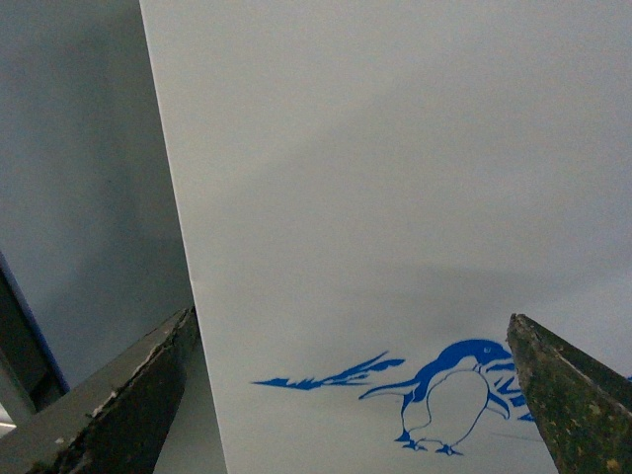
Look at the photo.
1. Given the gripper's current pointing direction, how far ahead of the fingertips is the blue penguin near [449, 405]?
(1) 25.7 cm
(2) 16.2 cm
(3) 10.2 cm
3
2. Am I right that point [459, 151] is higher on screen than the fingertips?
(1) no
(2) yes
2
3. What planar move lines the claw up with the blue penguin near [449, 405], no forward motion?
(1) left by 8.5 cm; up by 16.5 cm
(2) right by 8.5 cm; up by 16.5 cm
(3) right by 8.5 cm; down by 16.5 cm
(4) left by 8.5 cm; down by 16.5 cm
3
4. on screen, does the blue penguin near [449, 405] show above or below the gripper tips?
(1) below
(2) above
1
